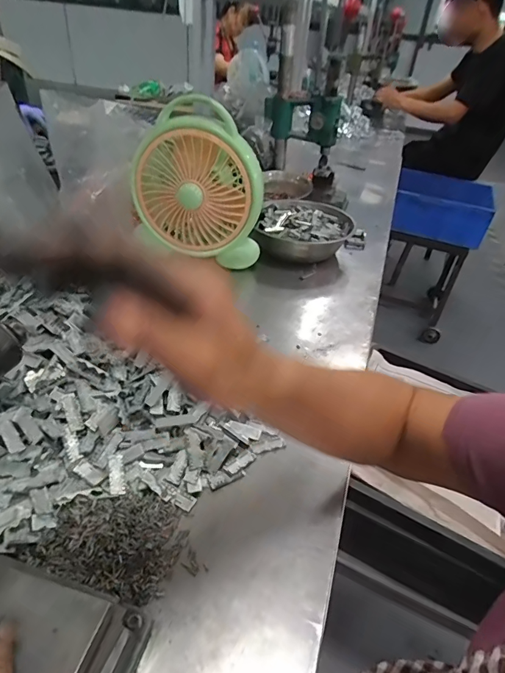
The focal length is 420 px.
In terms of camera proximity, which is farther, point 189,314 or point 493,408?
point 493,408

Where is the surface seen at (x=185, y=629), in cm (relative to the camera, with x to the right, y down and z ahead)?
(-4.9, 21.3, 30.4)

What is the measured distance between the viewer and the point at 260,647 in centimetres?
29.8

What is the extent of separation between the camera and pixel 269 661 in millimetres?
293

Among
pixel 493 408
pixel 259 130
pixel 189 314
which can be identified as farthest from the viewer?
pixel 259 130

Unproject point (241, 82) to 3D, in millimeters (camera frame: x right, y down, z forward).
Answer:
(-49, -1171, 1923)

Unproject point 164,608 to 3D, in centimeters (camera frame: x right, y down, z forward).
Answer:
(-6.5, 20.3, 31.2)

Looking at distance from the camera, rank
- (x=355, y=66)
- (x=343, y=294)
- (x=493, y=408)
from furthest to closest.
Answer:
(x=355, y=66) → (x=343, y=294) → (x=493, y=408)

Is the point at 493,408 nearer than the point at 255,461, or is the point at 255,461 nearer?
the point at 493,408

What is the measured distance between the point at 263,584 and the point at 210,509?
0.077 m

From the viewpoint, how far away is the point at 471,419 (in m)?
0.293

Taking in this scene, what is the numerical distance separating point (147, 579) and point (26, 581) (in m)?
0.092

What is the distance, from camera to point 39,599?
10.12 inches

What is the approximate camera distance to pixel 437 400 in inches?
13.40

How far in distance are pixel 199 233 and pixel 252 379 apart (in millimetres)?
520

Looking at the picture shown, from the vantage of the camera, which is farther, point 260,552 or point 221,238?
point 221,238

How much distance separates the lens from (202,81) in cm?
140.8

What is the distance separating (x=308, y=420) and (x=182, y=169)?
1.627 ft

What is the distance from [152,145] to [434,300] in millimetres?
1805

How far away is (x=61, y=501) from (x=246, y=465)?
6.58 inches

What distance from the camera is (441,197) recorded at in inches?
60.47

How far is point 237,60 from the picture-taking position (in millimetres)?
1917

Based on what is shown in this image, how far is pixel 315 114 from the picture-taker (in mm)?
865
